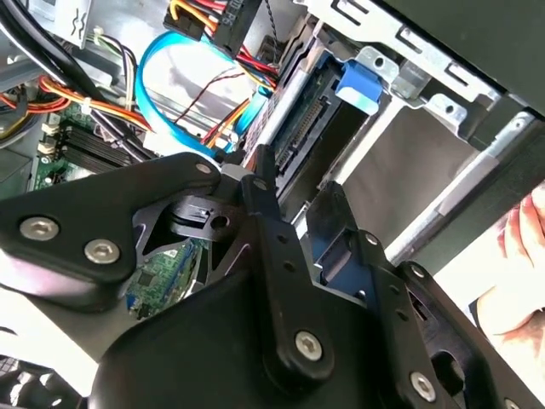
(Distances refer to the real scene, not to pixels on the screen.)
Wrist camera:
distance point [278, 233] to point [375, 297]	31 mm
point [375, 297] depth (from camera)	89 mm
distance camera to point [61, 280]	61 mm
